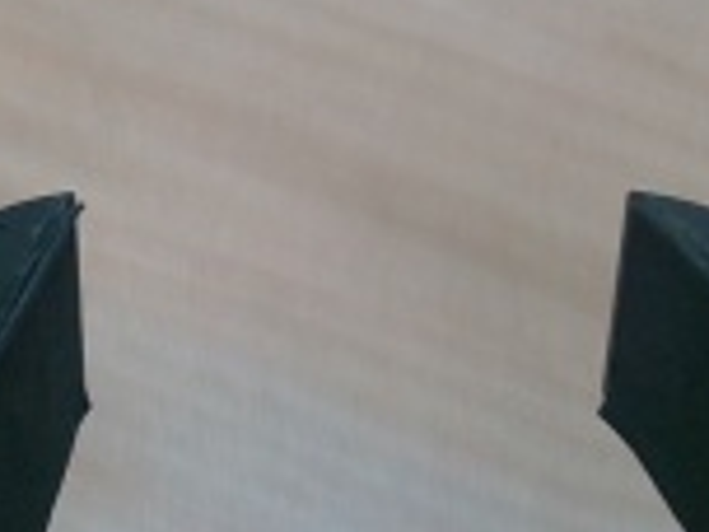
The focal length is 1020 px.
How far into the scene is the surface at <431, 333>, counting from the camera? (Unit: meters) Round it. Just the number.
0.19

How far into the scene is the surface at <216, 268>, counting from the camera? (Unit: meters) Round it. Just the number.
0.20

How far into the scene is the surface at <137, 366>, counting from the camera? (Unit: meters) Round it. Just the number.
0.19

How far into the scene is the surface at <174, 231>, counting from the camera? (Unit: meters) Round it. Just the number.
0.21

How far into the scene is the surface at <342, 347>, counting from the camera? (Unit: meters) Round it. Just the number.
0.19

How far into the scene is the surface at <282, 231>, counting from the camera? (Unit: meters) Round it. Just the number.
0.21

